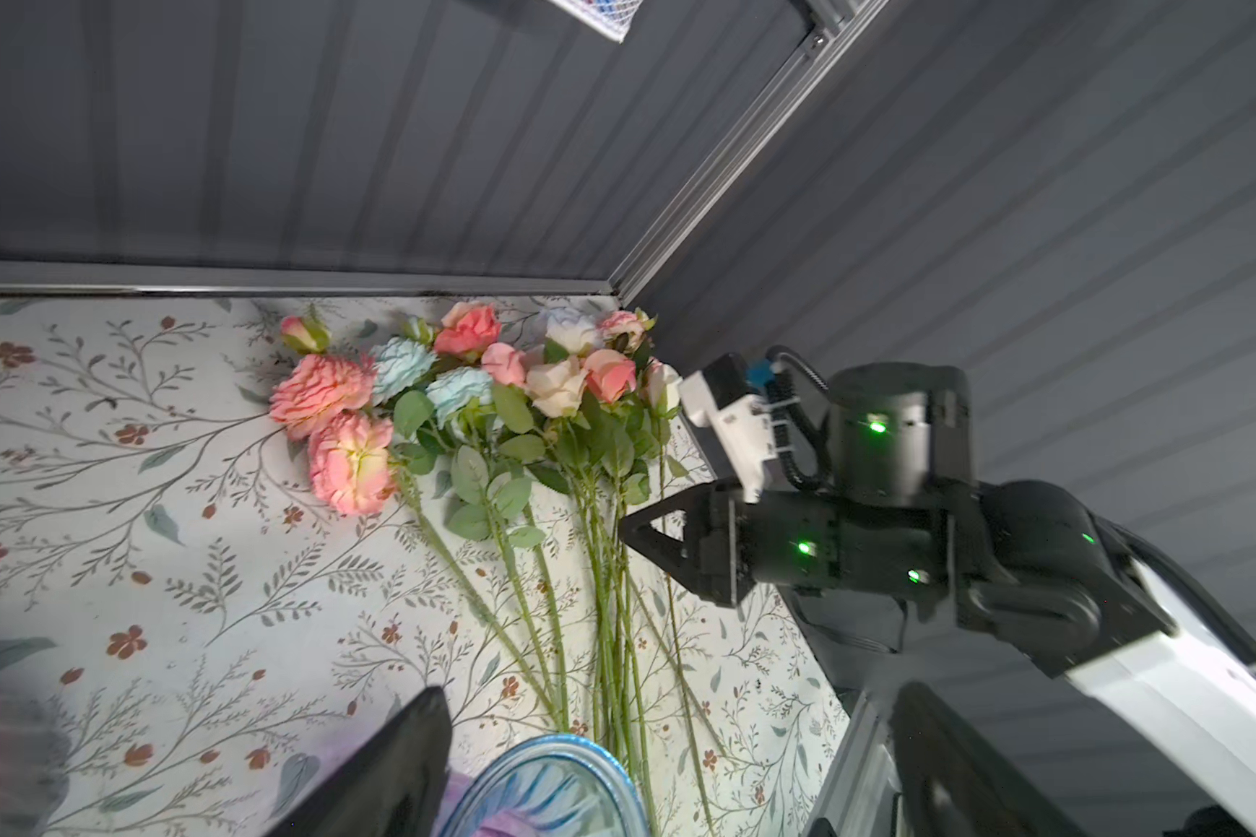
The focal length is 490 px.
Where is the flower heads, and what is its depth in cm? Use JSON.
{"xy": [466, 391], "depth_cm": 46.0}
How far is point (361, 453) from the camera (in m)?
0.38
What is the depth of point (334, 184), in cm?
43.4
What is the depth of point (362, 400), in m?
0.40
